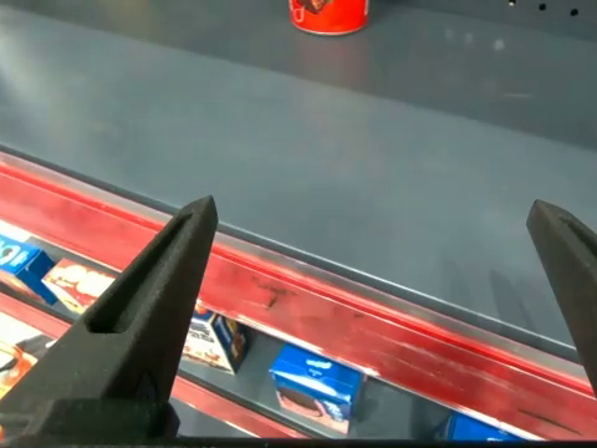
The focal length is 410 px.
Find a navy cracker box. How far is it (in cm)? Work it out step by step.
Position in the image: (319, 386)
Edges: (272, 369), (354, 404)
Span in pixels = √((354 − 272)² + (404 − 369)²) = 89 px
Actual span ≈ 8.9 cm
Distance from the camera = focal length × actual span ÷ span in pixels = 410 × 8.9 ÷ 89 = 41.0 cm
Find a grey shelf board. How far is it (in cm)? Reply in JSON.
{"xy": [377, 142], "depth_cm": 22.8}
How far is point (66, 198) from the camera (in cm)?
20.4
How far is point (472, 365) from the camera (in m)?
0.16
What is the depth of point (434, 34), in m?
0.32
